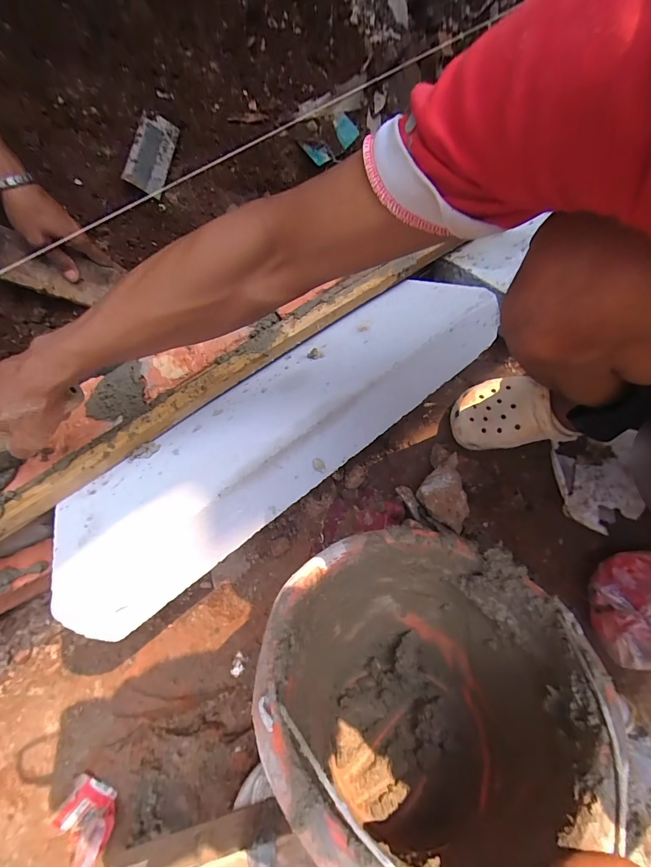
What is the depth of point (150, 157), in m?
0.598
